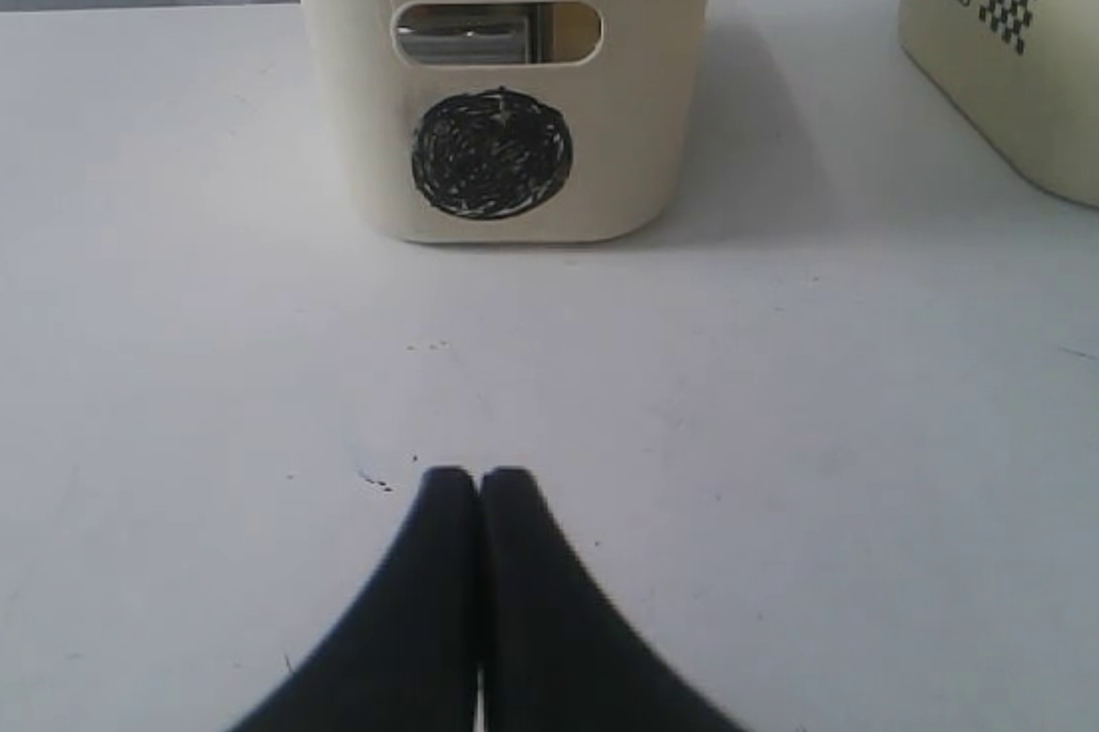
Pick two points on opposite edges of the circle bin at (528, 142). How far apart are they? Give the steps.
Physical size: about 15.7 cm
Edges: (311, 43), (699, 43)
Size in pixels = 699 - 311 = 388 px
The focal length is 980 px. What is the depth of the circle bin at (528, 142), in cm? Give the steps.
Distance from the camera = focal length * physical size / size in pixels = 980 * 15.7 / 388 = 39.7 cm
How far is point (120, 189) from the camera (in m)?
0.500
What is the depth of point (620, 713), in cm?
6.9
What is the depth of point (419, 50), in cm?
38.6
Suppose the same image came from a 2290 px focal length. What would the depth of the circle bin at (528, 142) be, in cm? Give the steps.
Distance from the camera = focal length * physical size / size in pixels = 2290 * 15.7 / 388 = 92.7 cm
